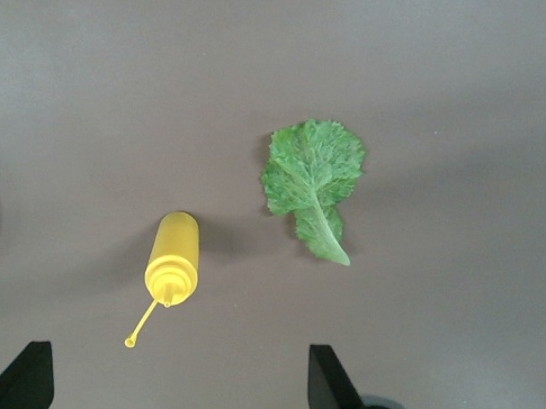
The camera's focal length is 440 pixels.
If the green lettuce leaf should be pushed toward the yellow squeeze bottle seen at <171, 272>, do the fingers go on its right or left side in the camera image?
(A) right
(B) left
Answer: (A) right
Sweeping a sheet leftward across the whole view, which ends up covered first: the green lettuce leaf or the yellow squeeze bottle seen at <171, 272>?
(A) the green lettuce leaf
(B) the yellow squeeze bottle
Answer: (A) the green lettuce leaf
